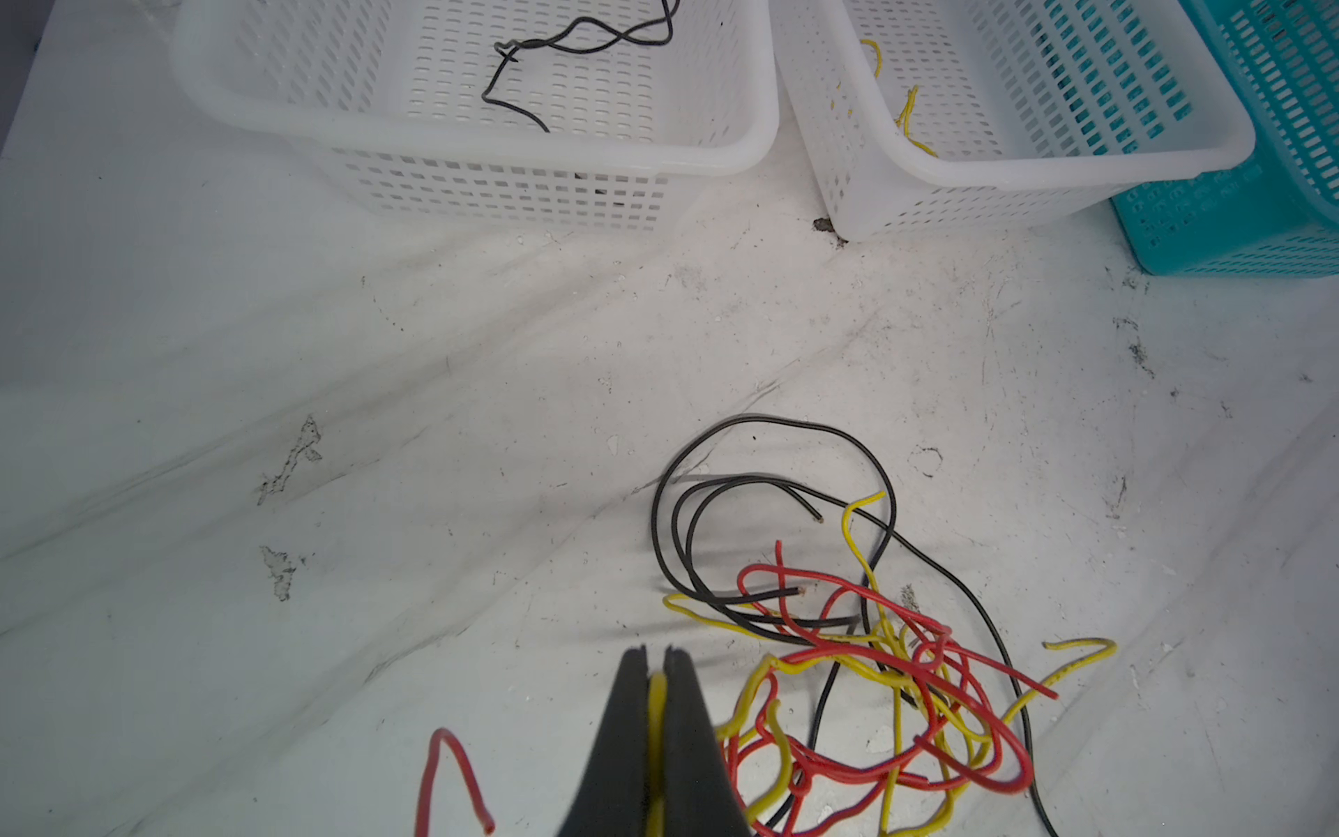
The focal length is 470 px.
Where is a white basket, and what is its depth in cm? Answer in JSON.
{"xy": [360, 77], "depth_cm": 29.5}
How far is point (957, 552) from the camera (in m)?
0.29
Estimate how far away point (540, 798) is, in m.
0.22
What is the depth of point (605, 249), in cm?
31.8
